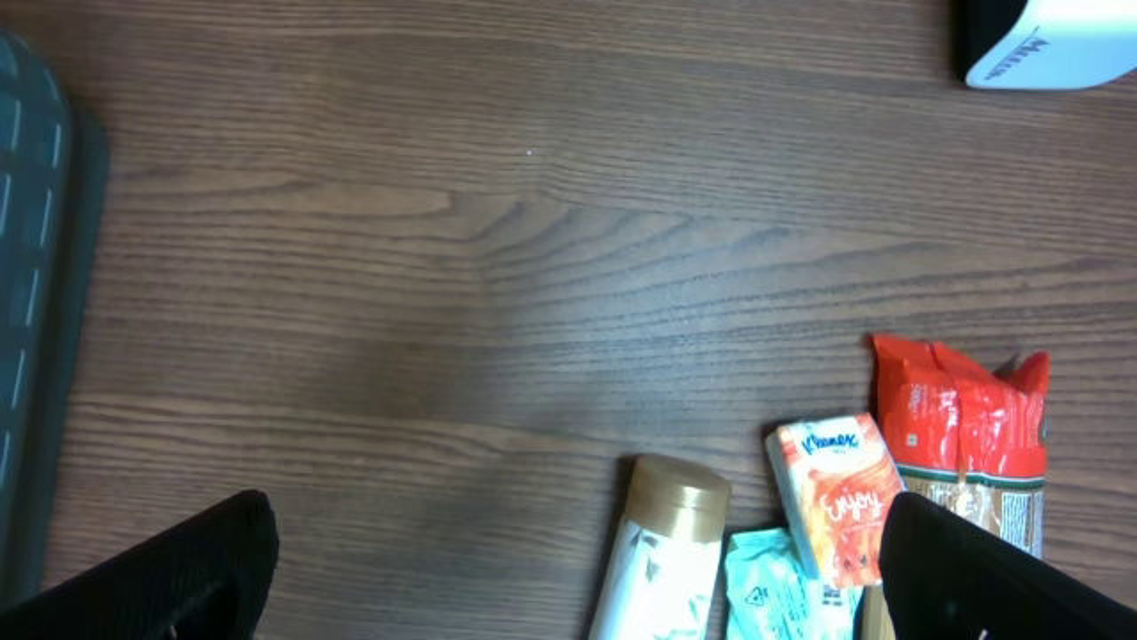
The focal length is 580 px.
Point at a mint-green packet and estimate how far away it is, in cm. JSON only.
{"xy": [787, 607], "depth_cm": 27.9}
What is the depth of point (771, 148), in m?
0.321
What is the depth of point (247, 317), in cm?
30.4
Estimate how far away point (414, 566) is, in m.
0.300
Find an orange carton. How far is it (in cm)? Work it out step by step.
Pixel: (835, 470)
Endpoints: (821, 422), (869, 584)
Apparent size = √((869 − 821)² + (584 − 422)²) = 169 px
Real size ≈ 7.5 cm
Depth = focal length × real size / apparent size = 580 × 7.5 / 169 = 25.7 cm
